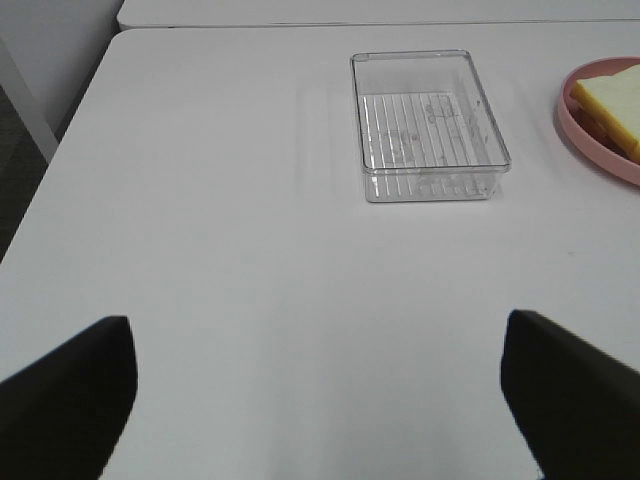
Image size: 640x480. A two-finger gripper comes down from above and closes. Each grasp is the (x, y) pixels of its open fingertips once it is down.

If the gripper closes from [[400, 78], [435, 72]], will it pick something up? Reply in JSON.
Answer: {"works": false, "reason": "too_narrow"}

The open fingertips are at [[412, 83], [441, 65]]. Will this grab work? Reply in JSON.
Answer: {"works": false, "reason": "off_balance"}

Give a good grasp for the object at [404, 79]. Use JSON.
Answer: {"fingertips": [[459, 135], [505, 133]]}

